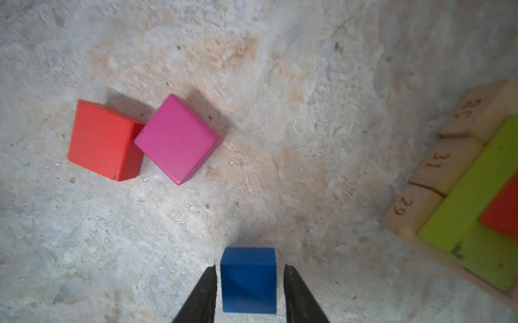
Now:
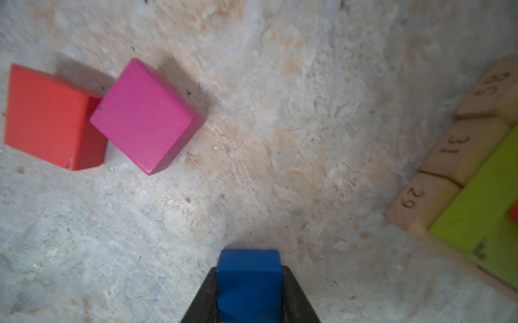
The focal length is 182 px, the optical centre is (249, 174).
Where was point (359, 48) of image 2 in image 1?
[352, 80]
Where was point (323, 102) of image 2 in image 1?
[322, 124]
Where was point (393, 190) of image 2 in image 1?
[387, 200]
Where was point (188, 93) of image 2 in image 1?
[210, 118]
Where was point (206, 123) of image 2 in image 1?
[224, 142]
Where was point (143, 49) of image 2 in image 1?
[175, 84]
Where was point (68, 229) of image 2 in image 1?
[106, 230]
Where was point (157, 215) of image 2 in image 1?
[180, 219]
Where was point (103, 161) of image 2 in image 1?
[138, 173]
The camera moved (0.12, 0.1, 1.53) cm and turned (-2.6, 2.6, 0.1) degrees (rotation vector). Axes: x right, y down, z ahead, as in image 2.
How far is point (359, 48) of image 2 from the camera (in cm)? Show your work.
Same point in image 1: (352, 80)
Lens distortion: small, but non-square pixels can throw off triangulation
Estimated depth ~ 7.6 cm
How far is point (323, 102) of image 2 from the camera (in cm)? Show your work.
Same point in image 1: (322, 124)
Lens distortion: small
Corrected for the turn = (322, 124) rotated by (2.6, -2.6, -0.1) degrees = (313, 116)
Shift in y = 116 - 102 = 14 px
Pixels from centre = 116 - 174 = -58 px
Depth = (focal length * move down - pixels from centre * move ahead) / shift = (182 * 0.1 - (-58) * 1.53) / 14 = (18.2 - (-88.74)) / 14 = 106.94 / 14 = 7.6 cm
